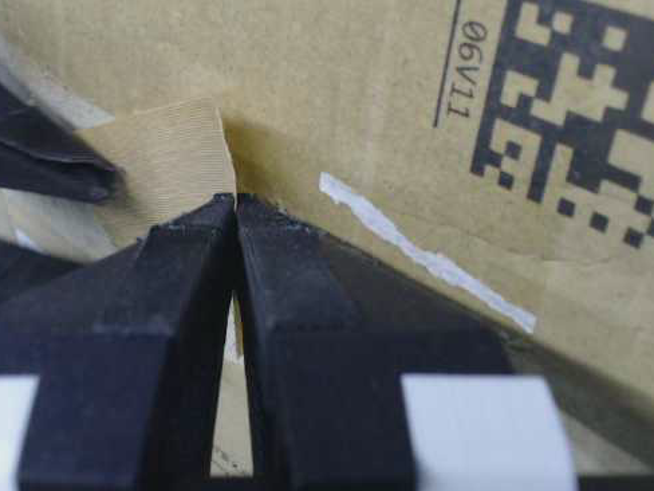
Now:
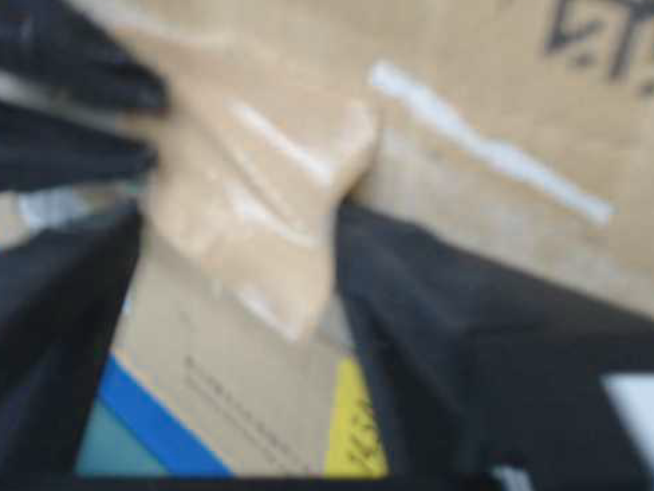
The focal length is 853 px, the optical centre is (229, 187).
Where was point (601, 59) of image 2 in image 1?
[519, 180]
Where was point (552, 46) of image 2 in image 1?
[479, 164]
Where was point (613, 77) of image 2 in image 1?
[530, 196]
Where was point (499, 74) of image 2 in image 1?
[435, 184]
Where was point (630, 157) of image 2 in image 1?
[549, 273]
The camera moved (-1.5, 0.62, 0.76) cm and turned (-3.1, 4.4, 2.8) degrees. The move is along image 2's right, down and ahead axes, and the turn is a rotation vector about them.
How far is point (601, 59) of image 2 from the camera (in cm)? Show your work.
In image 1: (519, 180)
Lens distortion: small
With the camera's turn undone = (519, 180) rotated by (3.1, -4.4, -2.8) degrees = (446, 122)
Parallax in x = 446 - 601 = -155 px
Pixels from centre = 446 - 229 = 217 px
Depth = (focal length × move right - pixels from centre × move ahead) / parallax = (853 × (-1.5) - 217 × 0.76) / (-155) = (-1279.5 - 164.92) / (-155) = -1444.42 / (-155) = 9.3 cm
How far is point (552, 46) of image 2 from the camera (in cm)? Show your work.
In image 1: (479, 164)
Lens distortion: small
With the camera's turn undone = (479, 164) rotated by (3.1, -4.4, -2.8) degrees = (407, 108)
Parallax in x = 407 - 552 = -145 px
Pixels from centre = 407 - 229 = 178 px
Depth = (focal length × move right - pixels from centre × move ahead) / parallax = (853 × (-1.5) - 178 × 0.76) / (-145) = (-1279.5 - 135.28) / (-145) = -1414.78 / (-145) = 9.8 cm
